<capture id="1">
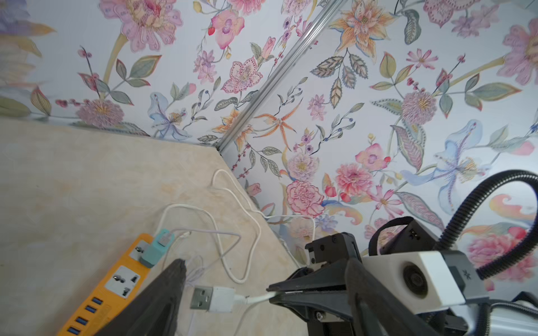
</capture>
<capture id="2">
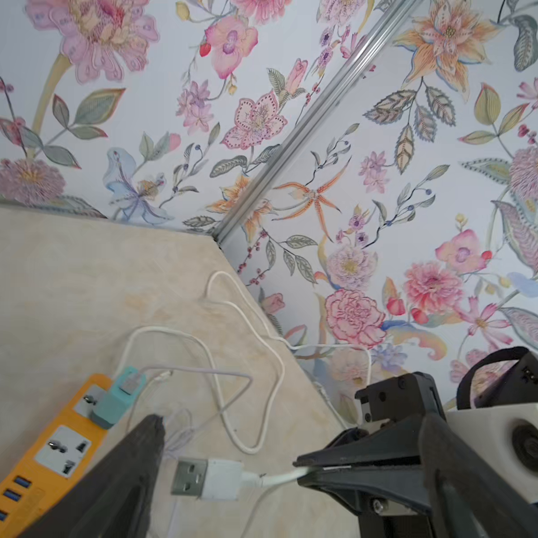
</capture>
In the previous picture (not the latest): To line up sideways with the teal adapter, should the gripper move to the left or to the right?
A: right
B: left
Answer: B
